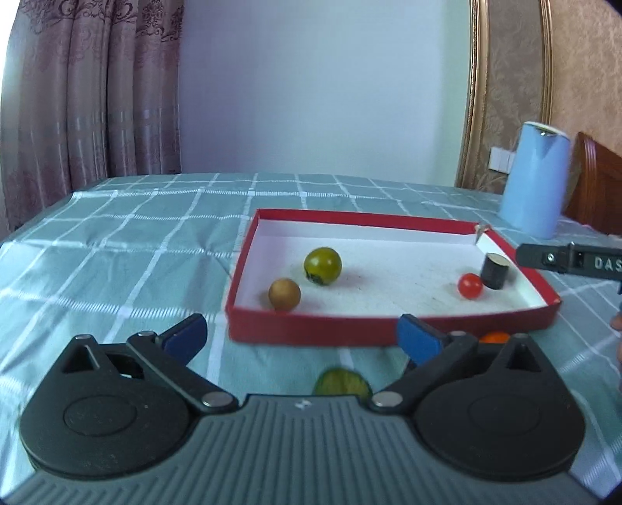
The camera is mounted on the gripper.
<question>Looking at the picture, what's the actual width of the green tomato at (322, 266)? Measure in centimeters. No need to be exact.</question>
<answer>3 centimeters</answer>
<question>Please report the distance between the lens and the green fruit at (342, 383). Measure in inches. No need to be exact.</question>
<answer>6 inches</answer>
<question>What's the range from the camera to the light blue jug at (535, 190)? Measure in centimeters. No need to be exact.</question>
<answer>45 centimeters</answer>
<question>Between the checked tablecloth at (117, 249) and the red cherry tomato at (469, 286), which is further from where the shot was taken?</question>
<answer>the checked tablecloth</answer>
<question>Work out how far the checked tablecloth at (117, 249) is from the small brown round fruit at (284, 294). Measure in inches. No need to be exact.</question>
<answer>9 inches</answer>
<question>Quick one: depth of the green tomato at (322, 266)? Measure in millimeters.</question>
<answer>258 millimeters</answer>
